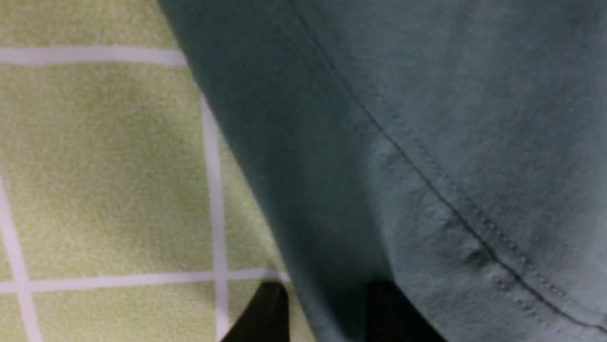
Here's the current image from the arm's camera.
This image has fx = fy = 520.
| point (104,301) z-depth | 10.9 cm. |
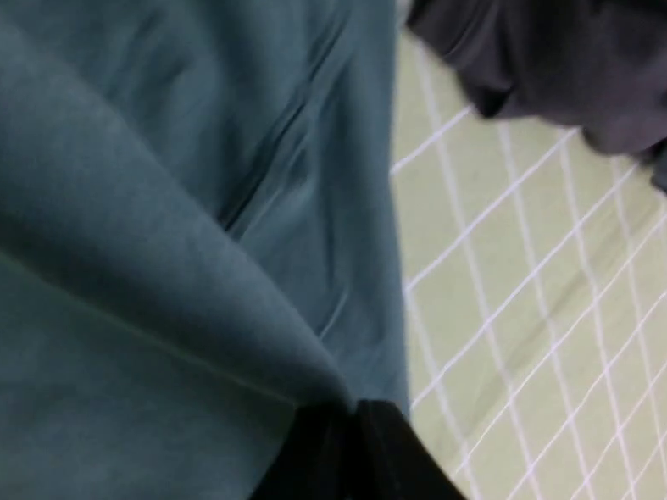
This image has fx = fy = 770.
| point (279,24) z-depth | 24.0 cm. |
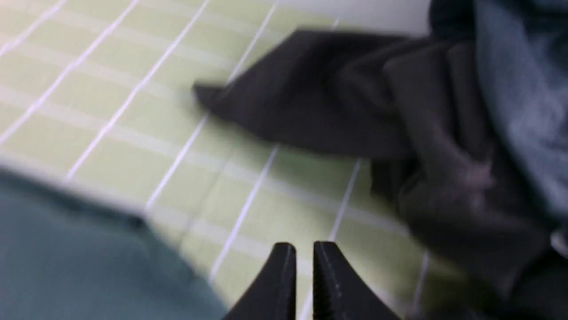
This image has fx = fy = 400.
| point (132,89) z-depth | 25.9 cm. |
